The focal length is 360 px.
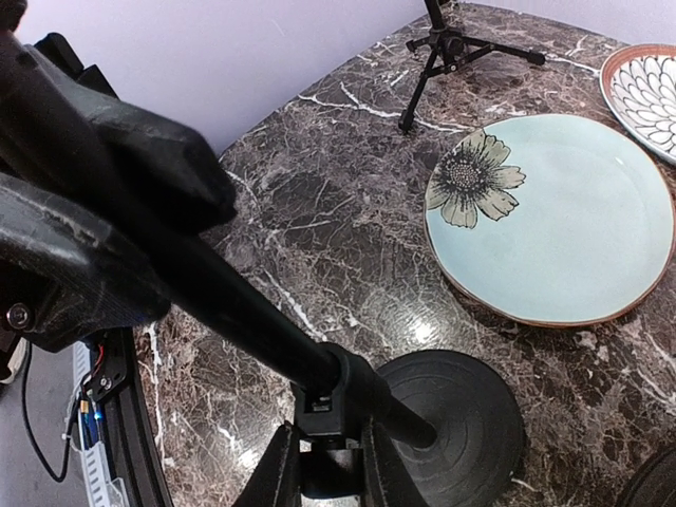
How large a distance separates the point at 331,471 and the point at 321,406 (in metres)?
0.018

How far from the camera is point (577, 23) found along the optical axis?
0.368 meters

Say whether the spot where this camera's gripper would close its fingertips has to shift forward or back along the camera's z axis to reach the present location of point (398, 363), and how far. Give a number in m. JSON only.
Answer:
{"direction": "forward", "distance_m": 0.125}

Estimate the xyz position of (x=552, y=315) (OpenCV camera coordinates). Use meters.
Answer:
(0.135, 0.037, 0.188)

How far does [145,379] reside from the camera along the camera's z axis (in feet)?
1.076

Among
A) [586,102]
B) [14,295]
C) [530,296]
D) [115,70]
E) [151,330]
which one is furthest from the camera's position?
[115,70]

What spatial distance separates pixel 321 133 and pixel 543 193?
0.886 ft

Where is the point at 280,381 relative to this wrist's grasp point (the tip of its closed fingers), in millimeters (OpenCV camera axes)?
(-37, 46, 173)

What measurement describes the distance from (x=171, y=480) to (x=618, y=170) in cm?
44.9

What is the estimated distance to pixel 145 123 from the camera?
0.144 ft

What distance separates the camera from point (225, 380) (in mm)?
288

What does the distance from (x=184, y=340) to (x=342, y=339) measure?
6.66 inches

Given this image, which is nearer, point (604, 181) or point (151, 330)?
point (604, 181)

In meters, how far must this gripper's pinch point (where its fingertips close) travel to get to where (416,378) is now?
0.127

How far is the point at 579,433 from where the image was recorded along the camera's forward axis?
0.160 meters

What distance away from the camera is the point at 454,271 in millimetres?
232

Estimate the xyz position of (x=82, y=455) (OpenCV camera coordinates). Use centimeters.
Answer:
(-28.0, 22.9, 30.3)

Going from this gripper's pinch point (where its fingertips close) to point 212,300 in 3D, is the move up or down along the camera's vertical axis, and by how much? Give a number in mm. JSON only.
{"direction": "up", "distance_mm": 44}

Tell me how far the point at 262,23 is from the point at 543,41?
1.323 ft

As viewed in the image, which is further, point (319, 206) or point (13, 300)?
point (319, 206)

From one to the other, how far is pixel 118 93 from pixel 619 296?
1.980ft

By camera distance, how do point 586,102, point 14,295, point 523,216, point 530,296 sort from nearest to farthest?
1. point 14,295
2. point 530,296
3. point 523,216
4. point 586,102

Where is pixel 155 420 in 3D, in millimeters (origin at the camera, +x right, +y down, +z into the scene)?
(-164, 158, 293)

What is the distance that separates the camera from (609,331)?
0.181m

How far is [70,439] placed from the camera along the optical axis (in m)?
0.323

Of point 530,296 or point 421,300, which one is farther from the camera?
point 421,300

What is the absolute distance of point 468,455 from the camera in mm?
170
